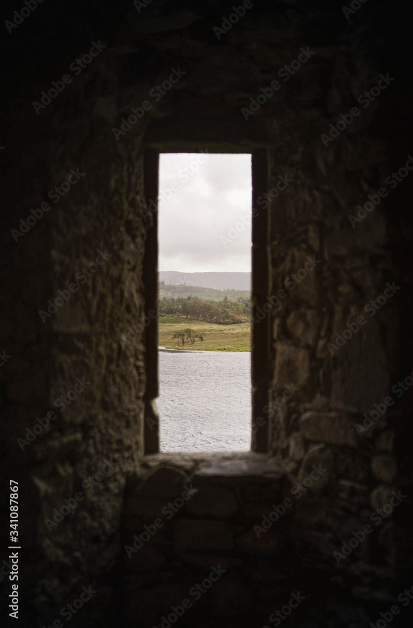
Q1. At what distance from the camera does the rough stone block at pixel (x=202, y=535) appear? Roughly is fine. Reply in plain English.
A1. I'd estimate 158 centimetres.

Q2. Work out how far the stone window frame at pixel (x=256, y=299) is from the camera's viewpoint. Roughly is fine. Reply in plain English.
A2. Maybe 174 centimetres.

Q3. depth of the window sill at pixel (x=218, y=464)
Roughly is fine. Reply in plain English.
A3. The depth is 168 centimetres.

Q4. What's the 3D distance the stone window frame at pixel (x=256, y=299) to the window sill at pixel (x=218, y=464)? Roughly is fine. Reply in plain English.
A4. They're about 67 centimetres apart.

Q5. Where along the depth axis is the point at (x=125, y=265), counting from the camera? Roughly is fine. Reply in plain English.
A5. Looks like 161 centimetres.

